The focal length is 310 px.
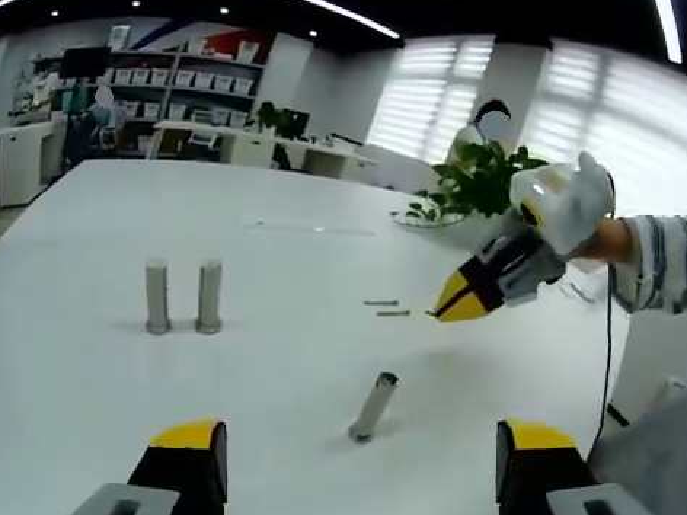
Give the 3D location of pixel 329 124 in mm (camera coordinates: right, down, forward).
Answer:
(-258, -2370, 5109)

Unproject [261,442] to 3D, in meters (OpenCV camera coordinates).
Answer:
(-0.057, 0.122, 0.173)

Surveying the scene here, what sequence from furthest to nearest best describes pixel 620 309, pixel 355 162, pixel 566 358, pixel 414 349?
1. pixel 355 162
2. pixel 620 309
3. pixel 566 358
4. pixel 414 349

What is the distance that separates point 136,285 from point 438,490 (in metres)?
0.345

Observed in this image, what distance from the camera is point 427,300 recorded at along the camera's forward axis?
44.8 cm

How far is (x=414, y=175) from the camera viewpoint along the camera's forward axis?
343.7 cm

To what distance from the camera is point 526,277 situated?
23.4cm

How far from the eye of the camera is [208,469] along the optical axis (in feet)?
0.225

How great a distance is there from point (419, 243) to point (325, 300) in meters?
0.426

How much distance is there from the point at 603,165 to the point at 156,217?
2.714 metres

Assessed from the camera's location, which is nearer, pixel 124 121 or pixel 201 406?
pixel 201 406

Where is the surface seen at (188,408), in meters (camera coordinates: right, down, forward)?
(-0.111, 0.103, 0.178)

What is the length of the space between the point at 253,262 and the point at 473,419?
0.325 meters

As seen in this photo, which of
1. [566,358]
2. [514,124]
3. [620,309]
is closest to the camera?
[566,358]

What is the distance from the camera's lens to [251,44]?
160.81 inches

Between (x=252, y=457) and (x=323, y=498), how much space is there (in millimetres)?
53

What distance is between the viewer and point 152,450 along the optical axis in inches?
2.77

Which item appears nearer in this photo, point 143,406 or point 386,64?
point 143,406

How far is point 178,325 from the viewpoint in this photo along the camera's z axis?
0.823ft

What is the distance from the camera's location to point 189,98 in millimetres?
4037

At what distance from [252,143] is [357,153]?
1829 millimetres

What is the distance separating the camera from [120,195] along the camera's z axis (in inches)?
19.56

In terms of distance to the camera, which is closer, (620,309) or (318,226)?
(318,226)
